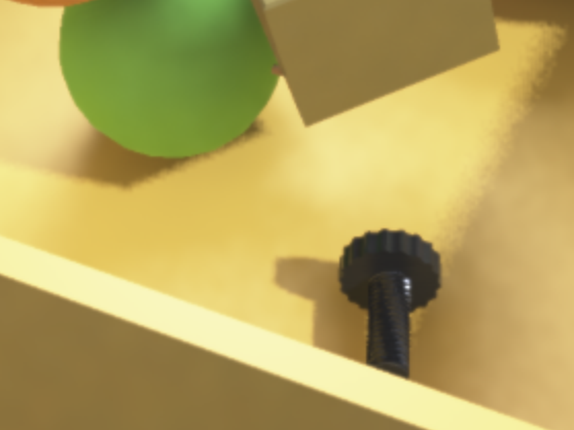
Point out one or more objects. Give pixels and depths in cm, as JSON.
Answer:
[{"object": "bolt", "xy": [389, 291], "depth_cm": 43.9}]

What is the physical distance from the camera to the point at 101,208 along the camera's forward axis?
47.9 cm

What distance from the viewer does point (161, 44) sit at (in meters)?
0.447

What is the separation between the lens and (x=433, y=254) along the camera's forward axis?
445 millimetres

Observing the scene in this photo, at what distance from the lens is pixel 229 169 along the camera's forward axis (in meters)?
0.487

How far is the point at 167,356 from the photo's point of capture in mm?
309

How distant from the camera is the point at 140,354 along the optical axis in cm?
31.2
